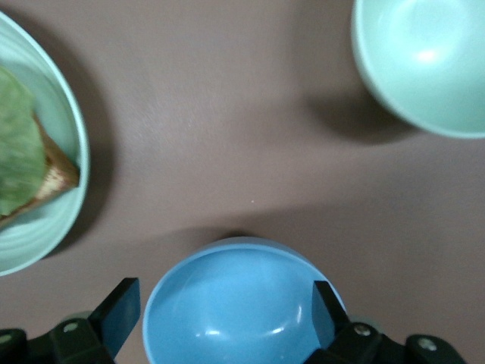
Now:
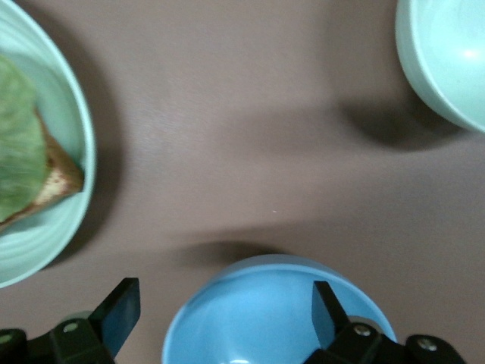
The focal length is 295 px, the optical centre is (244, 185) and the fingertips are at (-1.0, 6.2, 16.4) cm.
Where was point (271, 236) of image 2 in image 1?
[251, 223]
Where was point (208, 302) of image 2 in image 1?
[185, 279]
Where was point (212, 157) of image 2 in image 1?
[195, 153]
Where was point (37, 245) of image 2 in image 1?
[39, 236]
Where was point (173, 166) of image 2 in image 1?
[160, 162]
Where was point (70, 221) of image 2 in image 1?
[68, 213]
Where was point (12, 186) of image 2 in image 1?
[15, 183]
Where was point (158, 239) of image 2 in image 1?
[148, 228]
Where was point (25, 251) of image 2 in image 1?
[29, 241]
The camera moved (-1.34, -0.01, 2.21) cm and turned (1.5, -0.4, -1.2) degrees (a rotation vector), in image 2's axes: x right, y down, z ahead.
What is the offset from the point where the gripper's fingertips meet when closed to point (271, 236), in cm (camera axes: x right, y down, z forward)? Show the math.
Match in image 1: (251, 223)
Lens distortion: small
Without the rotation = (251, 223) rotated by (-1.5, 0.4, 1.2) degrees = (252, 231)
Disparity in x = 252 - 271 = -19 px
Pixels from centre = 252 - 244 = 8 px
Depth = (focal length · move right - pixels from centre · move ahead) / disparity = (295 · (-1.34) - 8 · 2.21) / (-19) = (-395.3 - 17.68) / (-19) = -412.98 / (-19) = 21.7 cm
Right of the camera = (x - centre x) · depth / focal length = (271 - 244) · 21.7 / 295 = 2.0 cm
Down from the camera = (y - centre y) · depth / focal length = (236 - 185) · 21.7 / 295 = 3.8 cm
From the fingertips = (right, down, depth) - fingertips = (2.0, 3.8, 21.7) - (-1.0, 6.2, 16.4) = (3.0, -2.4, 5.3) cm
Between the fingers? no
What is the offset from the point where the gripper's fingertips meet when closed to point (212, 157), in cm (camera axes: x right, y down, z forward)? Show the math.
Match in image 1: (195, 153)
Lens distortion: small
Without the rotation = (195, 153) rotated by (-1.5, 0.4, 1.2) degrees = (198, 160)
Disparity in x = 198 - 212 = -14 px
Pixels from centre = 198 - 244 = -46 px
Depth = (focal length · move right - pixels from centre · move ahead) / disparity = (295 · (-1.34) - (-46) · 2.21) / (-14) = (-395.3 - (-101.66)) / (-14) = -293.64 / (-14) = 21.0 cm
Right of the camera = (x - centre x) · depth / focal length = (212 - 244) · 21.0 / 295 = -2.3 cm
Down from the camera = (y - centre y) · depth / focal length = (157 - 185) · 21.0 / 295 = -2.0 cm
From the fingertips = (right, down, depth) - fingertips = (-2.3, -2.0, 21.0) - (-1.0, 6.2, 16.4) = (-1.3, -8.2, 4.6) cm
Between the fingers? no
